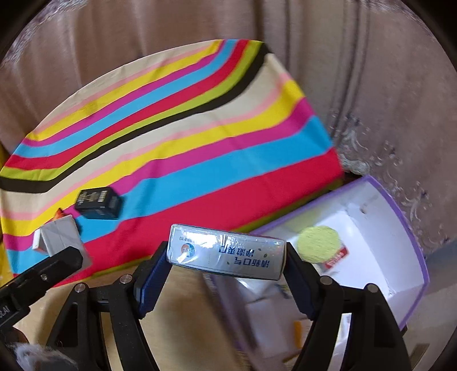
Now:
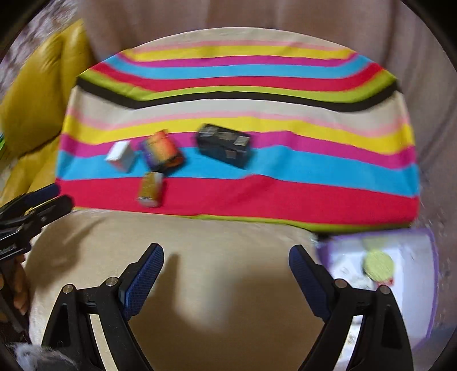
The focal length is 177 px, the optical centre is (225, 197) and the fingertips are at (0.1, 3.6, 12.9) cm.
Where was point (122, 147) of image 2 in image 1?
[37, 235]
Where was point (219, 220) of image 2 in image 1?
[105, 274]
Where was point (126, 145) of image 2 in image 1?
[39, 231]
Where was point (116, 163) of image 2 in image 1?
[38, 250]
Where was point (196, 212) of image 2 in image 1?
[92, 271]
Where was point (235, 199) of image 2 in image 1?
[113, 251]
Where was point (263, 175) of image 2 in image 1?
[129, 219]
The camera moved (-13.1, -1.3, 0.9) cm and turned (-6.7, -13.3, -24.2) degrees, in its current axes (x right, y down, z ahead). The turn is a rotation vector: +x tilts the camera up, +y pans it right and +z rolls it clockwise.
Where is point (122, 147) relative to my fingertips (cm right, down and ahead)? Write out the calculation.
Match in image 1: (37, 235)
Lens distortion: too large to triangulate
Depth by eye ≈ 25.3 cm
Right of the camera ≈ -17.4 cm
Down from the camera ≈ -8.4 cm
Offset = (right, down, depth) - fingertips = (-17.4, -8.4, 25.3) - (0.1, 3.6, 12.9) = (-17.5, -12.0, 12.4) cm
Is that point where the fingertips would close? no
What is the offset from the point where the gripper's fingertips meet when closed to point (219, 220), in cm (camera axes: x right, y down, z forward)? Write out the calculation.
Match in image 1: (105, 274)
Lens distortion: too large to triangulate
Depth by eye ≈ 19.8 cm
Right of the camera = (x - centre x) × depth / focal length = (219 - 225) × 19.8 / 177 = -0.7 cm
Down from the camera = (y - centre y) × depth / focal length = (220 - 197) × 19.8 / 177 = 2.6 cm
Offset = (right, down, depth) - fingertips = (-0.7, 2.6, 19.8) - (0.1, 3.6, 12.9) = (-0.8, -1.0, 6.9) cm
Is that point where the fingertips would close? no
